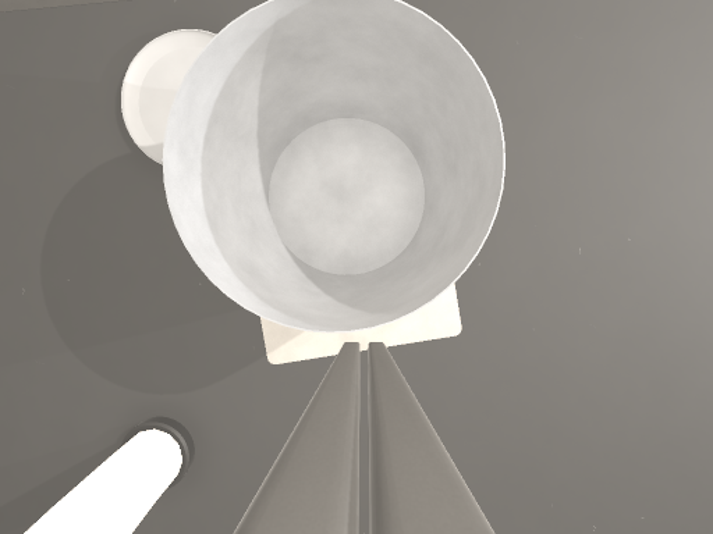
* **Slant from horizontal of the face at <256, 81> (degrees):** 84
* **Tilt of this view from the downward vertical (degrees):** 3
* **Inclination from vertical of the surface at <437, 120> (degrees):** 9
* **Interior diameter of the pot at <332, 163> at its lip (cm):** 25.7
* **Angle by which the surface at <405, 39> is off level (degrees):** 87
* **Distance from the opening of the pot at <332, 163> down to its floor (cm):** 21.5
